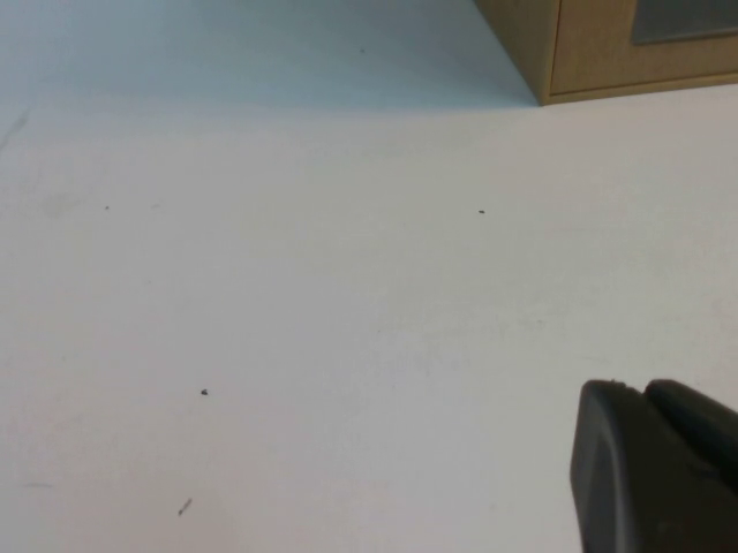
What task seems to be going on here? Unclear; no task is evident
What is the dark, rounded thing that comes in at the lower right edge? Probably part of the gripper
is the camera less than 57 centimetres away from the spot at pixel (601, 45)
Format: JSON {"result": true}
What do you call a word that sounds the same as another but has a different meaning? It is called a homophone.
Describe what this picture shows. A mostly bare, pale surface with a few dark specks and marks, part of a brown object at the top right, and a dark gripper-like shape at the lower right.
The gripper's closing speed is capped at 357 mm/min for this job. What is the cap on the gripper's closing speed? The closing speed is capped at 357 mm/min.
